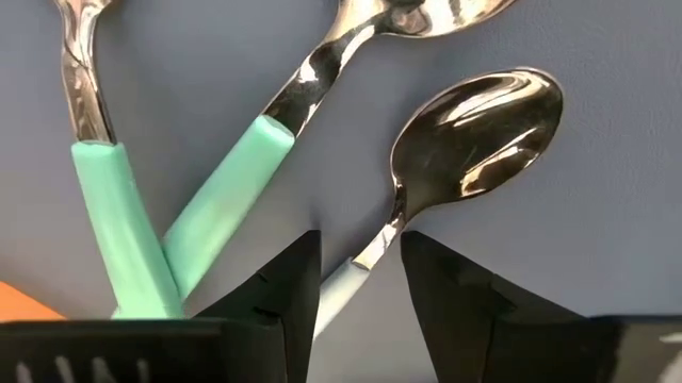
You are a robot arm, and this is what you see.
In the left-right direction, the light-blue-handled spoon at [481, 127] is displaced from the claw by 0.9 in to the right.
